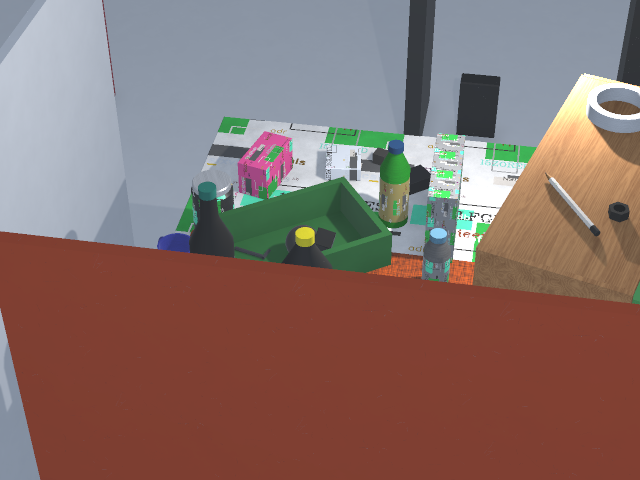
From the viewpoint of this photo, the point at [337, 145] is 2.57 m away.
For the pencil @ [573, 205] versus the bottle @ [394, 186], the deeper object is the bottle.
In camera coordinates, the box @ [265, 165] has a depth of 2.43 m.
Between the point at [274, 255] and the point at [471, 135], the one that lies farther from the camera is the point at [471, 135].
